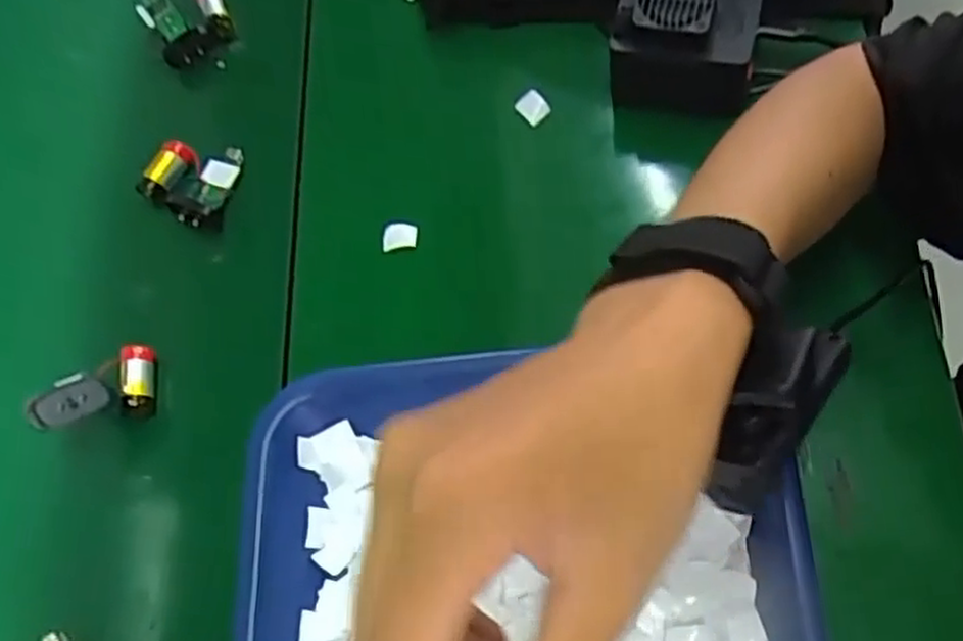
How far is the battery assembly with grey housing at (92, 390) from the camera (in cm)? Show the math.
Endpoints: (29, 400), (158, 383)
Real size ≈ 6.7 cm
Size in pixels = √((158 − 29)² + (400 − 383)²) = 130 px
Focal length ≈ 760 px
Depth = focal length × real size / size in pixels = 760 × 6.7 / 130 = 39.2 cm
